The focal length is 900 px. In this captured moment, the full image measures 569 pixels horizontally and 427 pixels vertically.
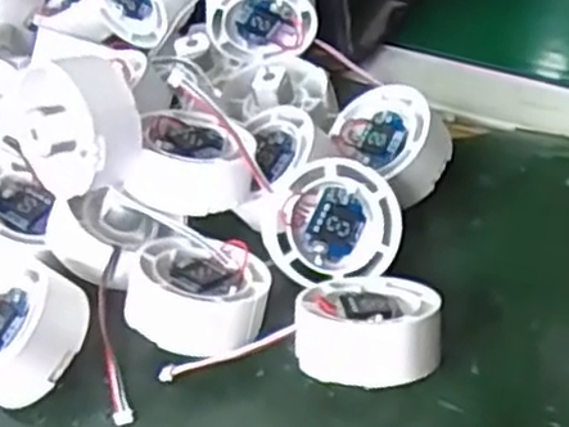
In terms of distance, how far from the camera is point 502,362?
341mm

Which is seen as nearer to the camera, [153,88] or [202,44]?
[153,88]

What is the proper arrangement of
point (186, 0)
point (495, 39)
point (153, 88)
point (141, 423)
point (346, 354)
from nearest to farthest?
point (346, 354), point (141, 423), point (153, 88), point (186, 0), point (495, 39)

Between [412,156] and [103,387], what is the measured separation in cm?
16.0

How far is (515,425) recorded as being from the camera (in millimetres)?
323

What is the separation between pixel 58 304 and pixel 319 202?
4.27 inches

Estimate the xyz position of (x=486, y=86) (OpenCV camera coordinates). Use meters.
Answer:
(0.106, -0.066, 0.470)

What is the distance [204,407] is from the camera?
1.171ft

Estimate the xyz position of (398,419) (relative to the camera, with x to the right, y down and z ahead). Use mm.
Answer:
(42, 76, 332)

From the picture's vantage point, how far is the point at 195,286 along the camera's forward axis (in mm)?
356

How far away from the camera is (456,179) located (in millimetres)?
423

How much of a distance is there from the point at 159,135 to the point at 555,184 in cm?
17.9

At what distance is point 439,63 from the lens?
495 millimetres

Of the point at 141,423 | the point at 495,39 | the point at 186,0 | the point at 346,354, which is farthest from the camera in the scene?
the point at 495,39

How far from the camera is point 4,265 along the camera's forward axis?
14.79 inches

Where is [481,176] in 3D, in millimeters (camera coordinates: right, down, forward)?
(92, -17, 421)

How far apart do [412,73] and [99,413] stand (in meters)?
0.247

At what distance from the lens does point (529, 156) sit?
420mm

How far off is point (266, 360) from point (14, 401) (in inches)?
3.81

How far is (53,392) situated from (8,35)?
0.693 ft

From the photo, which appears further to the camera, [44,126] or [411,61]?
[411,61]

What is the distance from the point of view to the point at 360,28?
482 millimetres

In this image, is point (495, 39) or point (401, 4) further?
point (495, 39)
